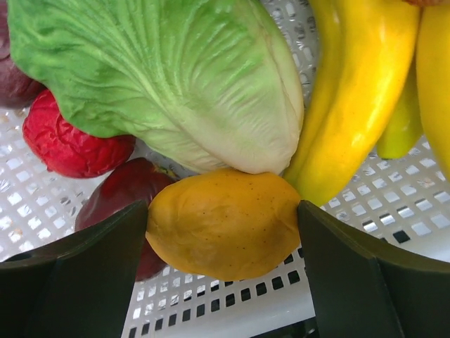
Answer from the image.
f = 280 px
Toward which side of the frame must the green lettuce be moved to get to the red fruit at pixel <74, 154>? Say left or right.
left
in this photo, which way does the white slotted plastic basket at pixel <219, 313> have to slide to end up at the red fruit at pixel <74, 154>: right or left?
left
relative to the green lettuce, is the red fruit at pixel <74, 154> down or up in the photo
down
